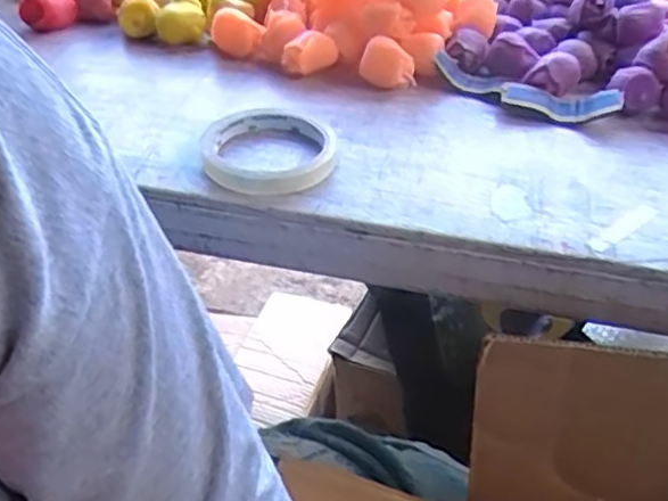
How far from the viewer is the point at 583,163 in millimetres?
492

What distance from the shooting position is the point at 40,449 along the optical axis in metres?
0.231

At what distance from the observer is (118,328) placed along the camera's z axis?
0.235m

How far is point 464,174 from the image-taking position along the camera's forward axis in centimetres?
46.9

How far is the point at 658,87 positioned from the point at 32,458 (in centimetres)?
50.9

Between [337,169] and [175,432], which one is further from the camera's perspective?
[337,169]

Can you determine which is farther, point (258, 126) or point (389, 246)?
point (258, 126)

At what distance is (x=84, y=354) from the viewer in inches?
8.77

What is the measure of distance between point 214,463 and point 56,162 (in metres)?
0.144

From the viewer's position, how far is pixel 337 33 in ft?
1.867

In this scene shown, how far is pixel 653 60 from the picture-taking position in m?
0.541

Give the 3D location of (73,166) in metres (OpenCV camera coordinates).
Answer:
(-0.080, -0.026, 0.220)

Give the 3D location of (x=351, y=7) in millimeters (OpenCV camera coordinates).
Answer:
(14, -203, 588)

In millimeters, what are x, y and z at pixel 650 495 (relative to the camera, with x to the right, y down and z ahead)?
(198, 154, 431)

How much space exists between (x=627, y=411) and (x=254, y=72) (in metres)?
0.383

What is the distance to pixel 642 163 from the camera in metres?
0.499

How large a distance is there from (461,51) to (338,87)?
0.353 ft

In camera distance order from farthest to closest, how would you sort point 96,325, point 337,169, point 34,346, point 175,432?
point 337,169 → point 175,432 → point 96,325 → point 34,346

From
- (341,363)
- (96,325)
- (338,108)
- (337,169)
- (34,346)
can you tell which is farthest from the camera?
(341,363)

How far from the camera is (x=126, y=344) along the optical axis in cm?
24.0

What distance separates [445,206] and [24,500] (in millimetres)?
285

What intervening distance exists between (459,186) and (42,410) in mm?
309

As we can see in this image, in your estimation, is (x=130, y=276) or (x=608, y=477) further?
(x=608, y=477)
